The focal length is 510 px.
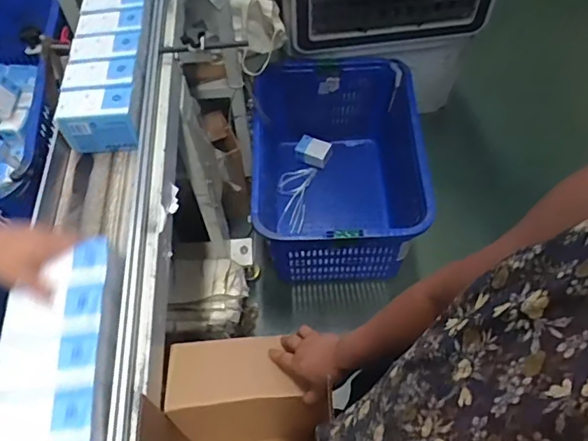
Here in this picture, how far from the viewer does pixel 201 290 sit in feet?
4.837

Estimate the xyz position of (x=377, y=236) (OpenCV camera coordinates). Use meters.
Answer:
(0.232, 0.046, 1.416)

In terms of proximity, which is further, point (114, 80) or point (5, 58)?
point (5, 58)

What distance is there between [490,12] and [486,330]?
159.5 cm

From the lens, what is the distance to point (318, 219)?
189.6 centimetres

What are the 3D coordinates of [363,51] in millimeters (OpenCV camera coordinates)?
(250, -607, 1835)

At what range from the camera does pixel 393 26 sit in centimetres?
178.5

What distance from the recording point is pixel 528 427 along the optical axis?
23.9 cm

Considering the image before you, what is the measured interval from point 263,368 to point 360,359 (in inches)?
7.41

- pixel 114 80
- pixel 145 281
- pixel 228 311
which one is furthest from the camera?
pixel 228 311

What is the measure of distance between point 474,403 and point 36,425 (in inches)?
19.57

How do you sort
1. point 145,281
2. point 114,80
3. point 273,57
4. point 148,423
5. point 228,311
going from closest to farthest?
1. point 145,281
2. point 114,80
3. point 148,423
4. point 228,311
5. point 273,57

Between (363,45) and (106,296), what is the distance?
145.3 cm

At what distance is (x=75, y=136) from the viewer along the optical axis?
846mm

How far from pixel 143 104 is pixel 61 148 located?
158 millimetres

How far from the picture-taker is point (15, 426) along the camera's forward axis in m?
0.566

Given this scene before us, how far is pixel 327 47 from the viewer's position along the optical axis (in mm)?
1789

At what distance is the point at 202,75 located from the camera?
1.463m

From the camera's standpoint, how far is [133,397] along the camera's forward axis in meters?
0.662

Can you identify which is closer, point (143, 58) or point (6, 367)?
point (6, 367)

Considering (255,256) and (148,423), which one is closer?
(148,423)

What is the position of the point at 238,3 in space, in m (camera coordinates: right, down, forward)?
(-0.163, -0.636, 1.494)

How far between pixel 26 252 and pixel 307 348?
1.321 ft
